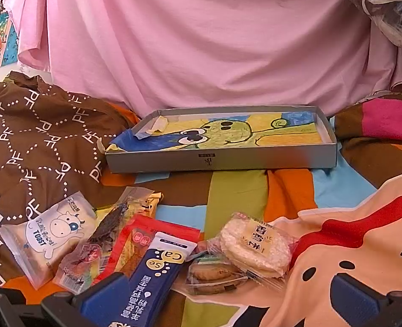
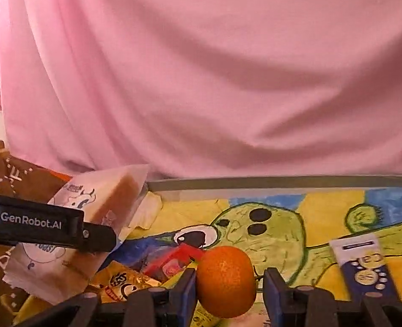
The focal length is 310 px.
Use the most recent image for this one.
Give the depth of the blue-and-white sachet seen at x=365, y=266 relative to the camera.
21.1 centimeters.
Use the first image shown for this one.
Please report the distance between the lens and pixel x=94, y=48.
68.5 centimeters.
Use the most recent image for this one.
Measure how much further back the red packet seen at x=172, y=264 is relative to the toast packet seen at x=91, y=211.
5.3 centimeters.
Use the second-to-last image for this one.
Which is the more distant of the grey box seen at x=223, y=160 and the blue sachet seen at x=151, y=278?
The grey box.
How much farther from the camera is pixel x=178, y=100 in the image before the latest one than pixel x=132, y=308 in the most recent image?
61.3 centimeters.
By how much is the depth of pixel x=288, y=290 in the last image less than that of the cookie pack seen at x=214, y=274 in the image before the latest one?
17.0 centimeters.
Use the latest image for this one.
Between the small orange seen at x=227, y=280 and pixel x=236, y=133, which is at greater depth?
Pixel x=236, y=133.
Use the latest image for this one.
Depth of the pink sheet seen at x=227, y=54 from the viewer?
35.3 centimeters.
